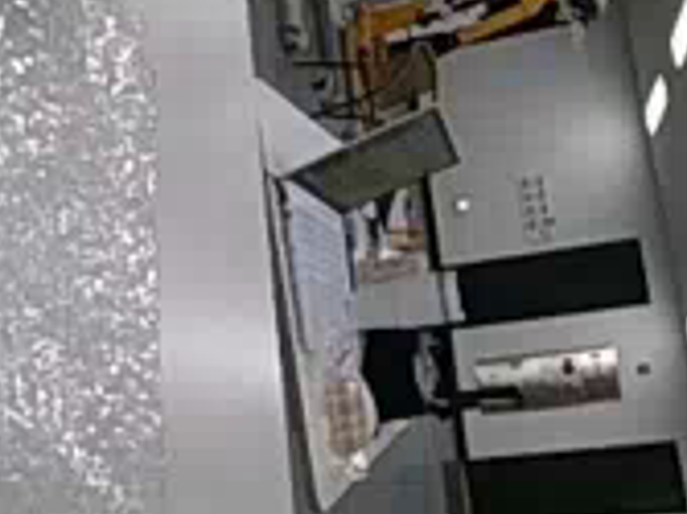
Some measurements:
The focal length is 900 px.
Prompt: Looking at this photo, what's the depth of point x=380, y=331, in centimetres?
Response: 162.3 cm.

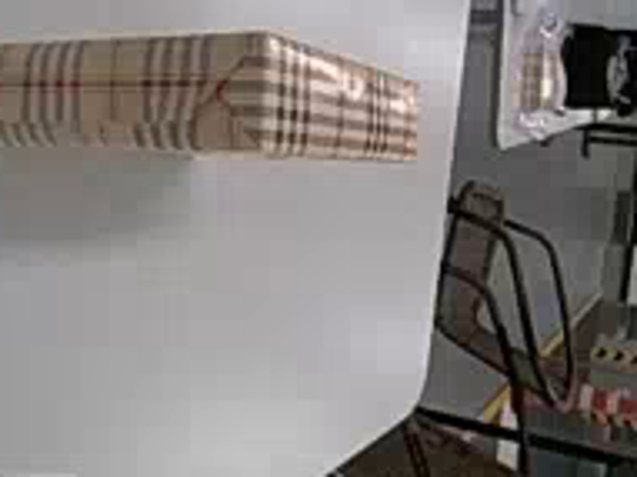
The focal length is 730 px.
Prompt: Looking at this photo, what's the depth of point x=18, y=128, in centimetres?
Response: 23.0 cm.

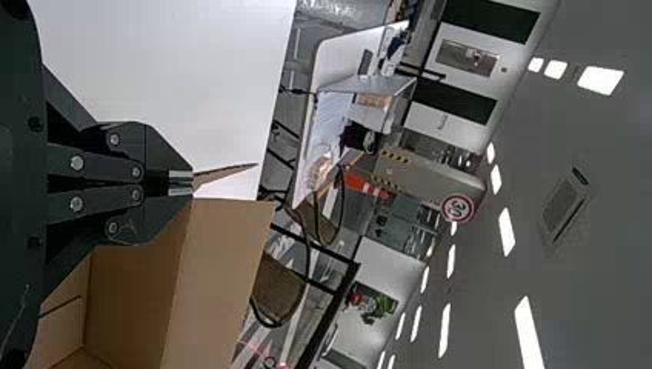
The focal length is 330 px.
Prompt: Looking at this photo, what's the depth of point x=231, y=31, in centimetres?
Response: 39.4 cm.

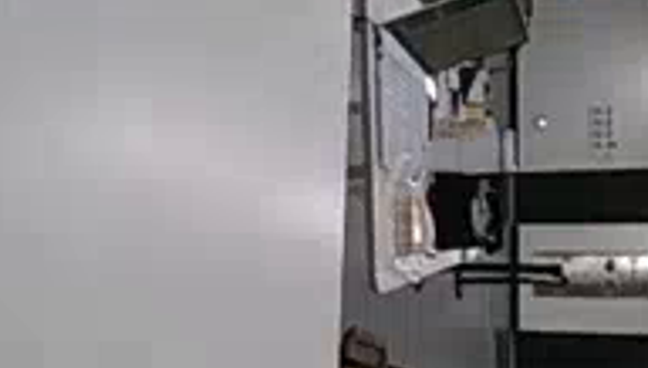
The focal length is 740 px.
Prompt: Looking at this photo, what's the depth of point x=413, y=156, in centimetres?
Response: 145.0 cm.

